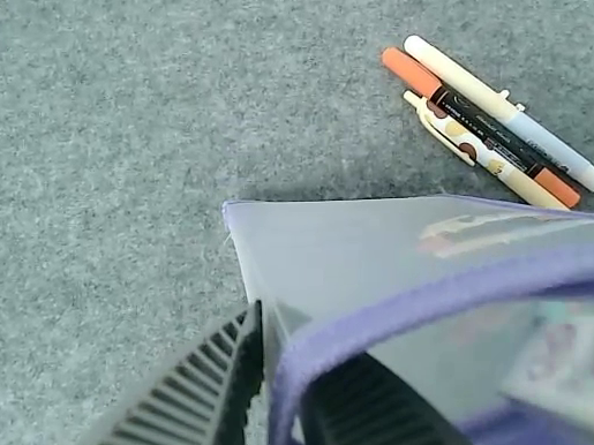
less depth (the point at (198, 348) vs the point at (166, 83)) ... the point at (198, 348)
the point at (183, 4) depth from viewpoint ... 13.5 in
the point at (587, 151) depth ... 11.6 in
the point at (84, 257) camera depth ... 12.3 in
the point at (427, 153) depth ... 12.0 in
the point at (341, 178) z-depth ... 12.1 in
